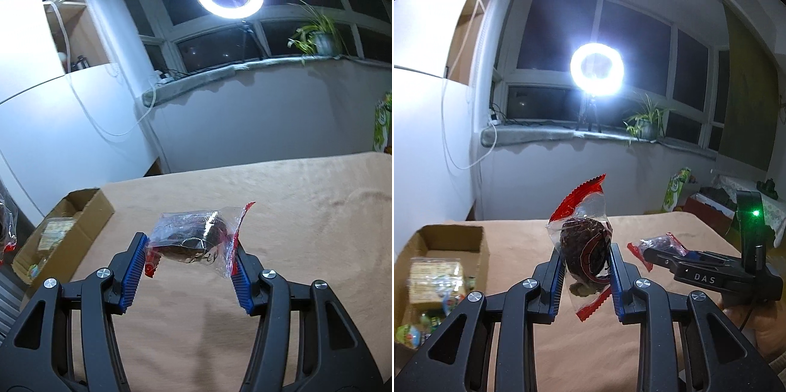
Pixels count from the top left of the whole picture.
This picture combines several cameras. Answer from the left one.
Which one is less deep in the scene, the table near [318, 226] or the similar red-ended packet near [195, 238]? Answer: similar red-ended packet
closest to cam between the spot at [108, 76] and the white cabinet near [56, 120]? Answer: white cabinet near [56, 120]
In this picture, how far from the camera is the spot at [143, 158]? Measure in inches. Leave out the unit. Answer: 31.8
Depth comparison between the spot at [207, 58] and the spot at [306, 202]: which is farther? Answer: spot at [207, 58]
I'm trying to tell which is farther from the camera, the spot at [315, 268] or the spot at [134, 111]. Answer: spot at [134, 111]
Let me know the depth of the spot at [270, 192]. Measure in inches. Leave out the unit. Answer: 11.6
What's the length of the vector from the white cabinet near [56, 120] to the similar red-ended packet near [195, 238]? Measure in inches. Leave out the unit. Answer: 21.6
